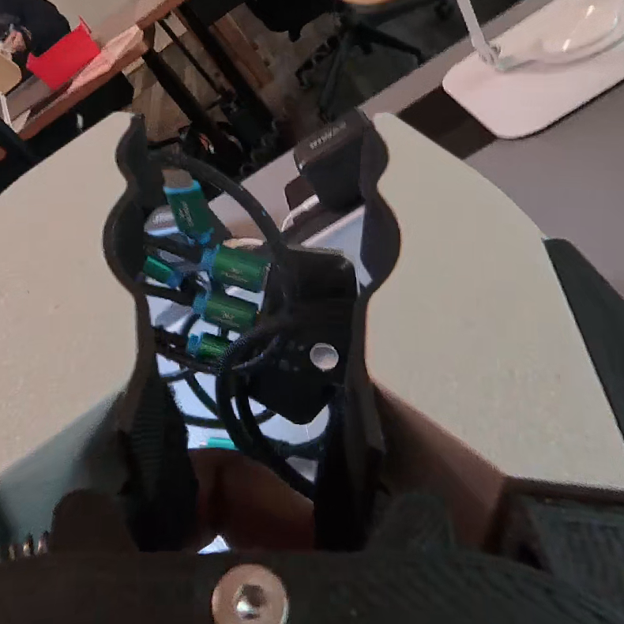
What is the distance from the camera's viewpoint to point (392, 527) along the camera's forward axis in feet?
0.21

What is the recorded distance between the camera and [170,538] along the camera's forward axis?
114mm

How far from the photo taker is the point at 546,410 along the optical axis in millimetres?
75

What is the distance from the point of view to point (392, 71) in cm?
221.3

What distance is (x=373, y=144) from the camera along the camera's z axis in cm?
11.2

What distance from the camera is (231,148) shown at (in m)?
2.17

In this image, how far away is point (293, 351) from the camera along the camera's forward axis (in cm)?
31.6

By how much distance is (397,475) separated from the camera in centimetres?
7.9
